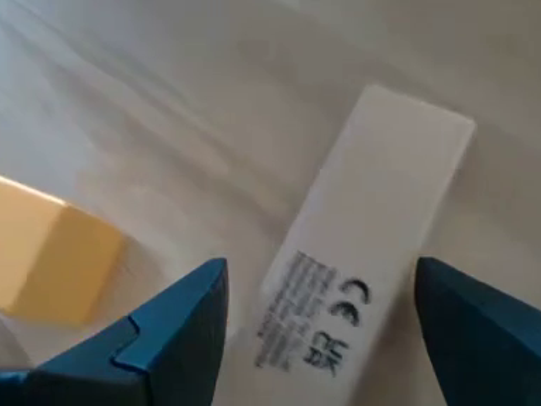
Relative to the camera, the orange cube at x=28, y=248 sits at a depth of 11.0cm.
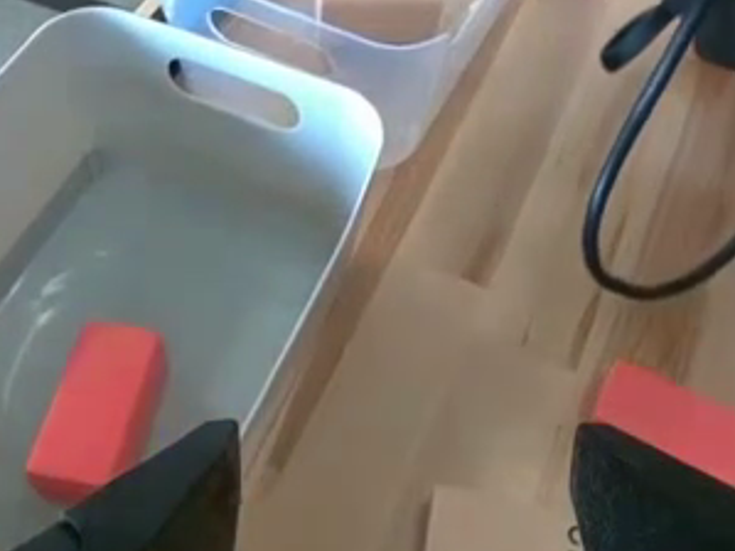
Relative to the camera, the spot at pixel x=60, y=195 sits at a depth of 33.8cm.
